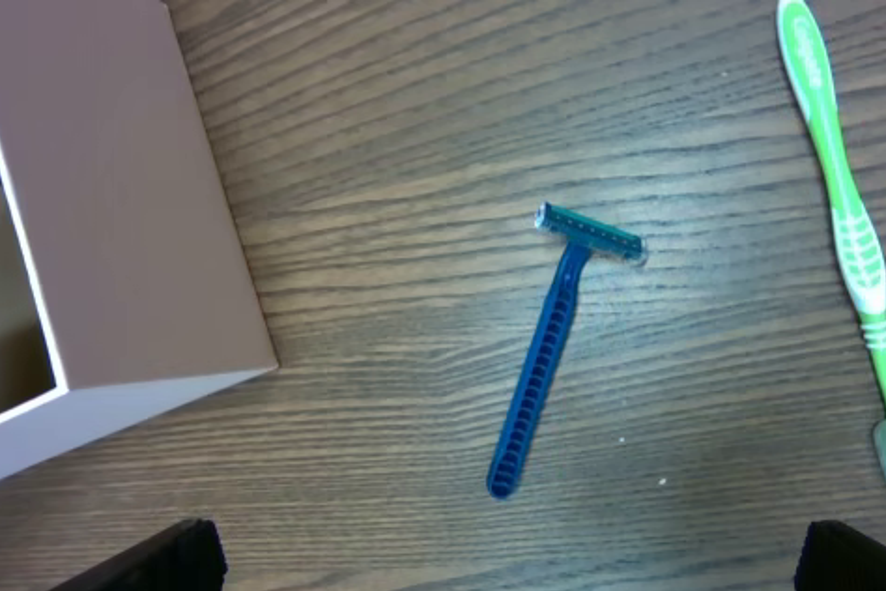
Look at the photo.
(1) If y increases upward from the bottom of the image, is the y of the green toothbrush near [853, 232] minus the y of the blue razor near [554, 356] positive or negative?
A. positive
B. negative
Solution: A.
(2) If a bug swapped left and right in a detector, which object would it wrongly call the right one, the blue razor near [554, 356] or the green toothbrush near [853, 232]?
A. the green toothbrush
B. the blue razor
Solution: B.
(3) If the green toothbrush near [853, 232] and the blue razor near [554, 356] exchange spots in this image, where does the green toothbrush near [853, 232] sit relative to the blue razor near [554, 356], left or right?
A. left
B. right
Solution: A.
(4) If y coordinates were measured upward from the bottom edge of the photo, which of the blue razor near [554, 356] or the green toothbrush near [853, 232] would have the larger y?
A. the blue razor
B. the green toothbrush
Solution: B.
